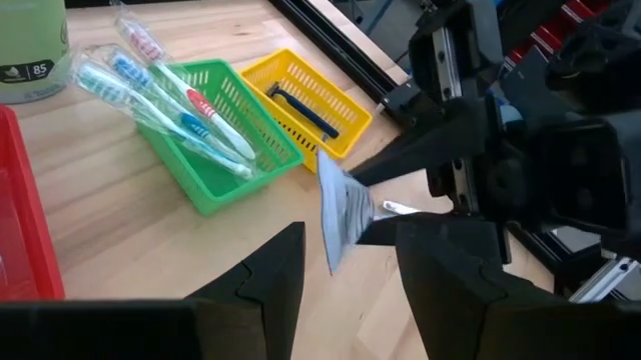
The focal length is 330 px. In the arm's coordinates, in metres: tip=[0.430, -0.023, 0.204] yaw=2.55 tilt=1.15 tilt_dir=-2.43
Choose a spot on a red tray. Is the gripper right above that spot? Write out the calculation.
Red tray: at (30, 273)
Where the gripper would land: below the image
Error right in the image ≈ -0.126 m
Error up in the image ≈ 0.041 m
Image right, in the arm's axes = (cos(yaw), sin(yaw)) = (cos(2.55), sin(2.55)) = (-0.830, 0.558)
Image up, in the arm's axes = (-sin(yaw), cos(yaw)) = (-0.558, -0.830)
Move = error right × image right + error up × image up = -0.126 × (-0.830, 0.558) + 0.041 × (-0.558, -0.830) = (0.082, -0.104) m
Goal = tip + move = (0.430, -0.023) + (0.082, -0.104) = (0.512, -0.127) m
Length of the move = √(0.082² + (-0.104)²) = 0.132 m
Lined up (within 0.02 m)? 0.132 ≥ 0.02, so no
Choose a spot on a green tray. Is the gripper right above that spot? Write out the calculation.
Green tray: at (214, 180)
Where the gripper would land: below the image
Error right in the image ≈ -0.028 m
Error up in the image ≈ 0.160 m
Image right, in the arm's axes = (cos(yaw), sin(yaw)) = (cos(2.55), sin(2.55)) = (-0.830, 0.558)
Image up, in the arm's axes = (-sin(yaw), cos(yaw)) = (-0.558, -0.830)
Move = error right × image right + error up × image up = -0.028 × (-0.830, 0.558) + 0.160 × (-0.558, -0.830) = (-0.066, -0.148) m
Goal = tip + move = (0.430, -0.023) + (-0.066, -0.148) = (0.364, -0.171) m
Length of the move = √((-0.066)² + (-0.148)²) = 0.162 m
Lined up (within 0.02 m)? 0.162 ≥ 0.02, so no
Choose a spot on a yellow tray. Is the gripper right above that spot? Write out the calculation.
Yellow tray: at (281, 68)
Where the gripper would land: below the image
Error right in the image ≈ 0.010 m
Error up in the image ≈ 0.356 m
Image right, in the arm's axes = (cos(yaw), sin(yaw)) = (cos(2.55), sin(2.55)) = (-0.830, 0.558)
Image up, in the arm's axes = (-sin(yaw), cos(yaw)) = (-0.558, -0.830)
Move = error right × image right + error up × image up = 0.010 × (-0.830, 0.558) + 0.356 × (-0.558, -0.830) = (-0.207, -0.290) m
Goal = tip + move = (0.430, -0.023) + (-0.207, -0.290) = (0.223, -0.313) m
Length of the move = √((-0.207)² + (-0.290)²) = 0.356 m
Lined up (within 0.02 m)? 0.356 ≥ 0.02, so no
